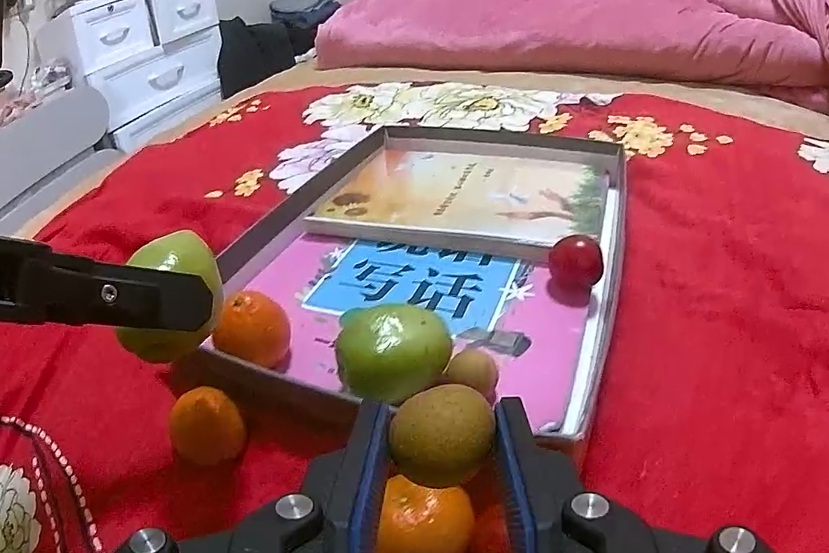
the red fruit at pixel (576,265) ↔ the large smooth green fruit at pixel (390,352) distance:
0.121 m
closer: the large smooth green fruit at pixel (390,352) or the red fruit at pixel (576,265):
the large smooth green fruit
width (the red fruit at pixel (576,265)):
0.032 m
